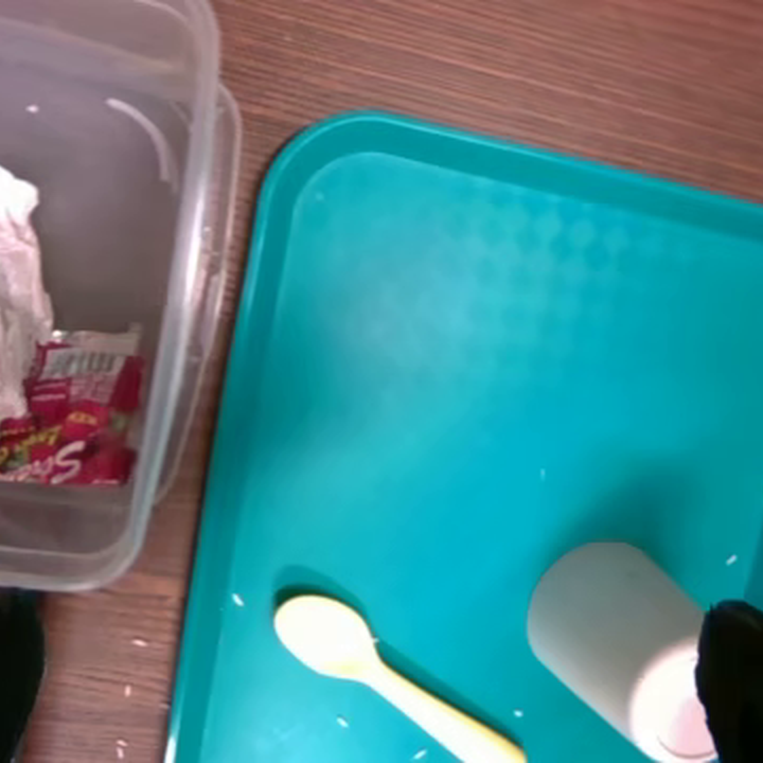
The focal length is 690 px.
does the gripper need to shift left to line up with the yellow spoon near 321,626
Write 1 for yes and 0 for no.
1

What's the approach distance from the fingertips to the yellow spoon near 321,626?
6.6 in

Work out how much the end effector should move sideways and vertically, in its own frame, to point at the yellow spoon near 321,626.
1.0 in to the left; 6.7 in down

